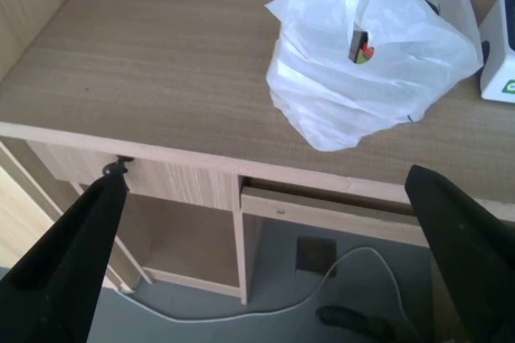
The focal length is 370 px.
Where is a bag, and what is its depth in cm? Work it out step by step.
Pixel: (377, 66)
Endpoints: (268, 70), (478, 70)
Span in pixels = 478 - 268 = 210 px
Physical span ≈ 19.5 cm
Depth = focal length · physical span / span in pixels = 370 · 19.5 / 210 = 34.4 cm
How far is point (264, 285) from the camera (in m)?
1.02
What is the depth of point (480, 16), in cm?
50.1
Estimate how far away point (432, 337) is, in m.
0.93
